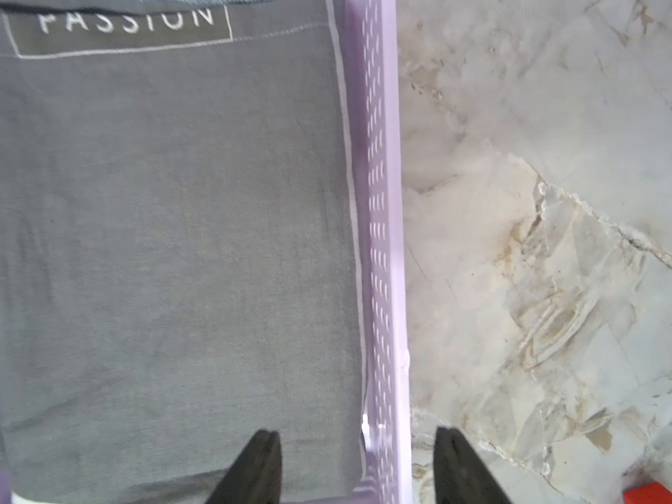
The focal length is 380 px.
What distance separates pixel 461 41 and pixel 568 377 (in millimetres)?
236

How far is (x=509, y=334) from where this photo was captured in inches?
10.46

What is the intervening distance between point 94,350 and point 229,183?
0.107 m

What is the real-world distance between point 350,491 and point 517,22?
0.992ft

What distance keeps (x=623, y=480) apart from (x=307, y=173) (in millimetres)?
311

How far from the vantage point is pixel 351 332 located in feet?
0.704

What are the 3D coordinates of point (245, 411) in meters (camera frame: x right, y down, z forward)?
(-0.048, 0.081, 0.215)

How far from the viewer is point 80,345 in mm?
208

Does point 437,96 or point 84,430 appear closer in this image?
point 84,430

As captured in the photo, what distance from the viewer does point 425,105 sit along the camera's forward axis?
0.829 feet

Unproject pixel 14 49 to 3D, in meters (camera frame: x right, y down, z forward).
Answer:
(-0.160, -0.095, 0.195)

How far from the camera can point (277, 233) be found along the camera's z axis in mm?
208

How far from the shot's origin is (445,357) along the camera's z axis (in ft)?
0.873

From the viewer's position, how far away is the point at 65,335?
207mm

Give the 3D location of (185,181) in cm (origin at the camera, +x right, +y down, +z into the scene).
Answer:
(-7.9, -3.5, 20.5)

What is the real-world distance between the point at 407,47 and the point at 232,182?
0.483ft

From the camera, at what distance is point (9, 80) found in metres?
0.196

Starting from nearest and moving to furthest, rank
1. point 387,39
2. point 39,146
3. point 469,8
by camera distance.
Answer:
point 387,39 < point 39,146 < point 469,8

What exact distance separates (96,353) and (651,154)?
1.233 ft

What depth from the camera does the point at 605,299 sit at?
0.265 metres

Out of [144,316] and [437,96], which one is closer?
[144,316]

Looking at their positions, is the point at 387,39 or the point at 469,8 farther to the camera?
the point at 469,8

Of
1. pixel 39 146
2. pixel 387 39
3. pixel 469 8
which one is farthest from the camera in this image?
pixel 469 8
